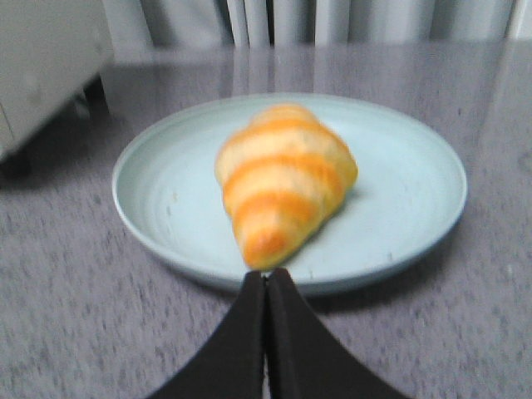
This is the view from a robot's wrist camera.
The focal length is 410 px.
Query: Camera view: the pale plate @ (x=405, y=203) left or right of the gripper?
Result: Right
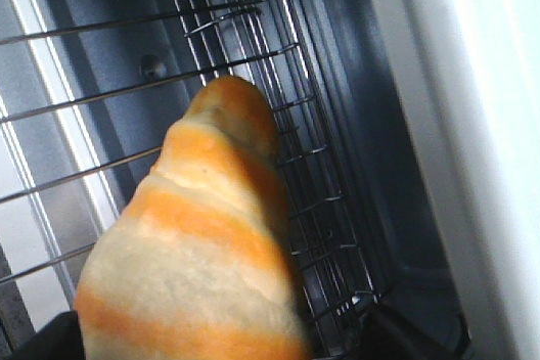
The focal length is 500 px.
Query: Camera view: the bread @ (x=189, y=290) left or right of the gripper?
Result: Left
